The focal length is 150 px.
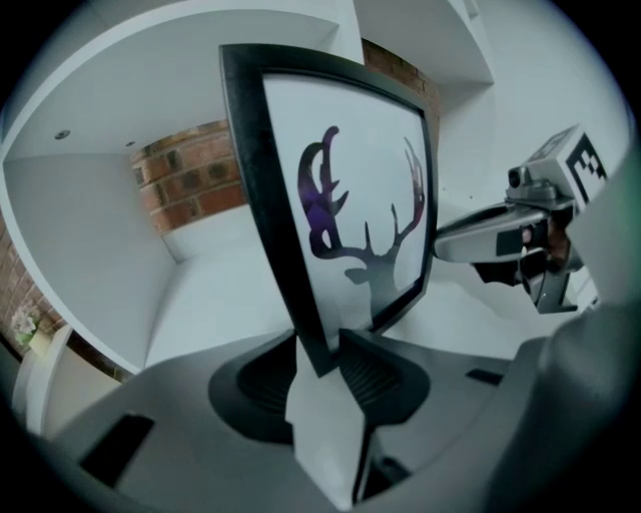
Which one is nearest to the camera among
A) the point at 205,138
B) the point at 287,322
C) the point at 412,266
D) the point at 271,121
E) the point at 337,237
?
the point at 271,121

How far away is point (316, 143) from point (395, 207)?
6.8 cm

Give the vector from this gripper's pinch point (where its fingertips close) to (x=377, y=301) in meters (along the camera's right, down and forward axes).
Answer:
(0.038, -0.019, 0.002)

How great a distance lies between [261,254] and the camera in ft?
0.81

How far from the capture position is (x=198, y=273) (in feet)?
0.71

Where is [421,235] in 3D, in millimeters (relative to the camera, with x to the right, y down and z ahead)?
(91, -19, 120)

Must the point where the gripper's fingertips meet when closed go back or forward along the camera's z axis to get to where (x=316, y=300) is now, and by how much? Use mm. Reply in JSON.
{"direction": "back", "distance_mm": 24}

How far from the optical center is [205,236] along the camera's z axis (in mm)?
258

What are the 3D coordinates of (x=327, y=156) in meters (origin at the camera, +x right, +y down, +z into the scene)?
(0.004, -0.049, 0.065)

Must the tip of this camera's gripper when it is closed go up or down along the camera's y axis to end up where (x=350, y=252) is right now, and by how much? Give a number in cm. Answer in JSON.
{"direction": "up", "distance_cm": 5.6}

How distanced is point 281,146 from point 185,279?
0.27 meters

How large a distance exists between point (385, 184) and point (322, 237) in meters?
0.06

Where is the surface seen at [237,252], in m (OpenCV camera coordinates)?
(-0.148, -0.007, 0.257)

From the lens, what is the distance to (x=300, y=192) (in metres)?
0.06

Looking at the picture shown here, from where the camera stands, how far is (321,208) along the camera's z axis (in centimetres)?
7.2

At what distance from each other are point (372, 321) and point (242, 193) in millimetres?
369

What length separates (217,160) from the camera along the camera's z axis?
0.26 m

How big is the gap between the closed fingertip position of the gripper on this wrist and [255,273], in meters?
0.15

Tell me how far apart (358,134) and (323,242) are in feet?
0.21

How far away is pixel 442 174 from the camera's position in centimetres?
51.5

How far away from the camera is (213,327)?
0.14m

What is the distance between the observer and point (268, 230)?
0.201ft

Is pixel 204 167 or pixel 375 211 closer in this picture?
pixel 375 211

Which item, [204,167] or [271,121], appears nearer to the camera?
[271,121]

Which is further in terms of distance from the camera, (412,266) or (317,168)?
(412,266)

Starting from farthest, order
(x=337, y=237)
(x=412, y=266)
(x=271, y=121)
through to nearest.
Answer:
(x=412, y=266) → (x=337, y=237) → (x=271, y=121)

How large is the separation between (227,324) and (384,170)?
202mm
